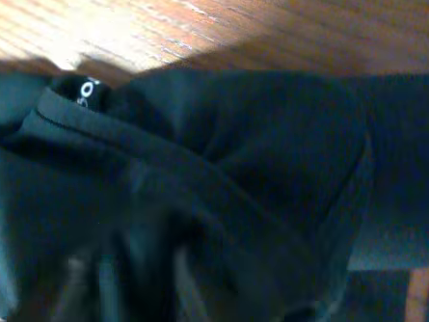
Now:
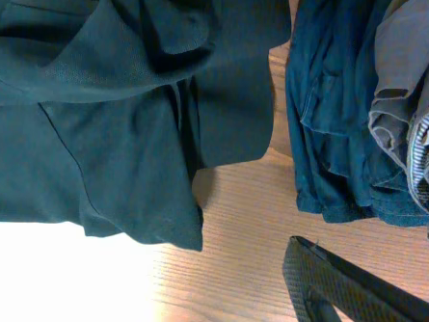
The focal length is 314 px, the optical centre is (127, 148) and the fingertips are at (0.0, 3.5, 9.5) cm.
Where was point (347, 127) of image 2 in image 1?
out of view
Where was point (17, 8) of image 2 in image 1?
[42, 121]
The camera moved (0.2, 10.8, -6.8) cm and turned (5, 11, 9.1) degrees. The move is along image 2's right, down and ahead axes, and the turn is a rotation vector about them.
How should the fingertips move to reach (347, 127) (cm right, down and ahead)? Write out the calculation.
In image 1: out of view, so can't triangulate
Estimated depth ≈ 22.4 cm
Right of the camera ≈ 15.9 cm
Down from the camera ≈ -1.5 cm
Offset = (right, down, depth) − fingertips = (15.9, -1.5, 22.4) − (0.0, 3.5, 9.5) = (15.9, -5.0, 12.9) cm
Between the fingers? no
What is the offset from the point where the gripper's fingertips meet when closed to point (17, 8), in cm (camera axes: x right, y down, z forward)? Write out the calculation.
In image 1: (42, 121)
Lens distortion: small
Corrected for the turn = (42, 121) rotated by (-5, -11, -9.1) degrees = (-28, 167)
Shift in y = 167 − 8 = 159 px
Pixels from centre = 167 − 148 = 19 px
Depth = (focal length × move down − pixels from centre × move ahead) / shift = (314 × 10.8 − 19 × (-6.8)) / 159 = (3391.2 − (-129.2)) / 159 = 3520.4 / 159 = 22.1 cm
Right of the camera ≈ -7.8 cm
Down from the camera ≈ -10.0 cm
Offset = (right, down, depth) − fingertips = (-7.8, -10.0, 22.1) − (0.0, 3.5, 9.5) = (-7.8, -13.5, 12.6) cm
Between the fingers? no
